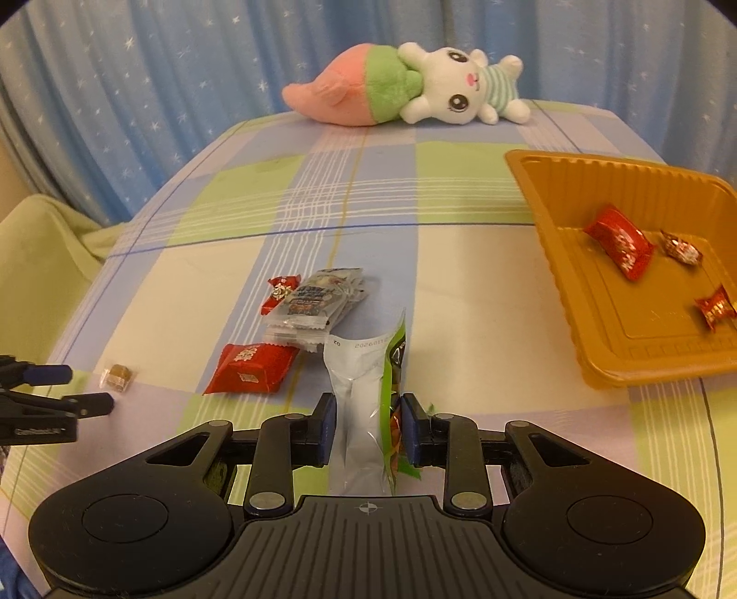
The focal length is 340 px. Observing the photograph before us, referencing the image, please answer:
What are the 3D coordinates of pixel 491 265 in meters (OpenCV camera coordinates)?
(0.097, -0.042, 0.256)

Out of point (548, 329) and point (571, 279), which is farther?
point (548, 329)

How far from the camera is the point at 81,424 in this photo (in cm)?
22.2

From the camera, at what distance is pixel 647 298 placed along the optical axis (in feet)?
0.676

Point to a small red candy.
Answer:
(279, 293)

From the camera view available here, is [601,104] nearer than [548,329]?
No

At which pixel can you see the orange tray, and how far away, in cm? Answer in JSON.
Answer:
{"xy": [576, 194], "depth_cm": 24.6}

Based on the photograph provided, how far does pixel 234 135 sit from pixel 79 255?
2.744 feet

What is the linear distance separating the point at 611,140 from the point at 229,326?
56.4cm

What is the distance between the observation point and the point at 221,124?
0.711m

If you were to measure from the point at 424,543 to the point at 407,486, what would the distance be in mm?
129

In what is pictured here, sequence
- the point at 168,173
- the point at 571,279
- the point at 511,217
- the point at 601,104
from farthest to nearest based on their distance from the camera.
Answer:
the point at 168,173, the point at 601,104, the point at 511,217, the point at 571,279

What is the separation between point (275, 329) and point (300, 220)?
0.166 metres

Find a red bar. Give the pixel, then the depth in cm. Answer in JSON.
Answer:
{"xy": [620, 242], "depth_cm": 21.5}

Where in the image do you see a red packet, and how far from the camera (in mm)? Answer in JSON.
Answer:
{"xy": [251, 369], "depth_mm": 201}

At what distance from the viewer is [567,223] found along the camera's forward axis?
26.4 centimetres

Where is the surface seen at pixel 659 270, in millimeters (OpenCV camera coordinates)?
(254, -43, 219)

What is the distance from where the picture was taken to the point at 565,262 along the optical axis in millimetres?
160

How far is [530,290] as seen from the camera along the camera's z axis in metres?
0.234

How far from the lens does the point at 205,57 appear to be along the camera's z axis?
55.5cm

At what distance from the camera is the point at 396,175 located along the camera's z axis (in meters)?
0.360

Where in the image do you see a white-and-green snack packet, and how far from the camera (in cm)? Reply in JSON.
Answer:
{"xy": [357, 369], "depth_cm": 14.4}
